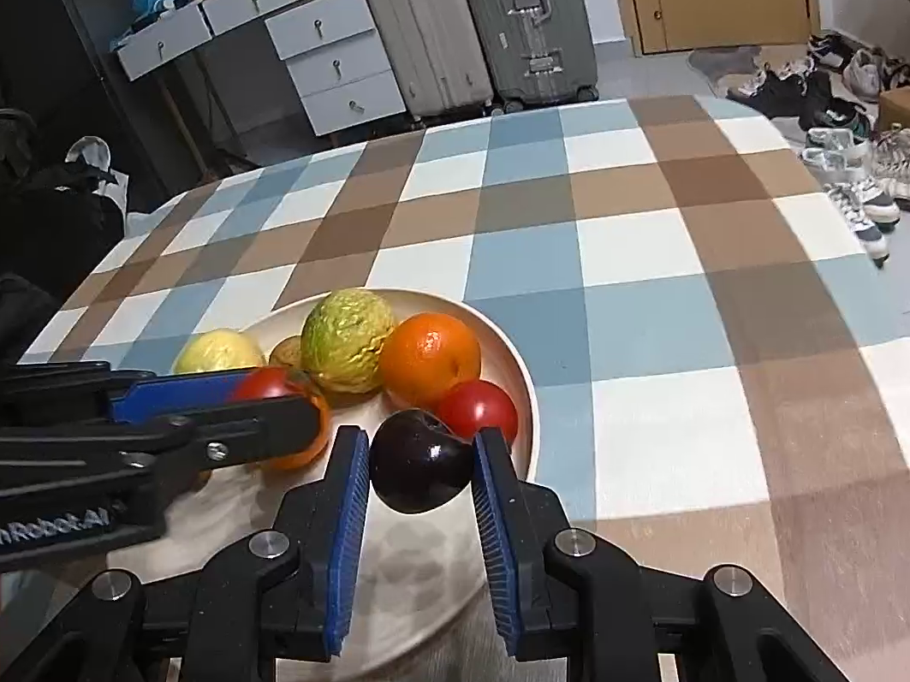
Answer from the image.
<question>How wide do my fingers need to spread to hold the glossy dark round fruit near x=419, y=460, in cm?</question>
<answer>~2.4 cm</answer>
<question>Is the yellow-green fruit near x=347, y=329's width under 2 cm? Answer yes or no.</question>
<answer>no</answer>
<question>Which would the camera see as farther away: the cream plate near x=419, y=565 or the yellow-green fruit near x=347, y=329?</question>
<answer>the yellow-green fruit</answer>
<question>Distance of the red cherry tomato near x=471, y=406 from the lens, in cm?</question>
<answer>~18.8 cm</answer>
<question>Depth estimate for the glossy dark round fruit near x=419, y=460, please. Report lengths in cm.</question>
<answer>~11.7 cm</answer>
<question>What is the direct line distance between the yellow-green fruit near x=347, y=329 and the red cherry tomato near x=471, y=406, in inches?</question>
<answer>~2.6 in</answer>
